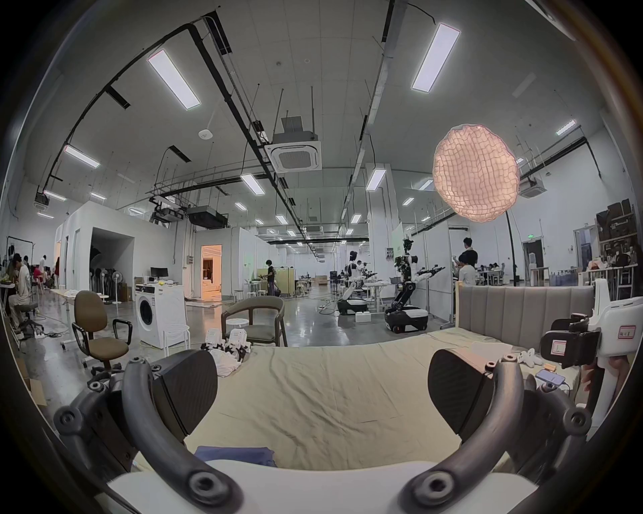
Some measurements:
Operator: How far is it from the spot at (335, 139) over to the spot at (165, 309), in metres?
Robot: Approx. 6.12 m
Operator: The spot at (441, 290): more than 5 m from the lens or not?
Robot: Nope
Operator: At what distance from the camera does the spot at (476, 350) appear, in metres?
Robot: Approx. 0.67 m
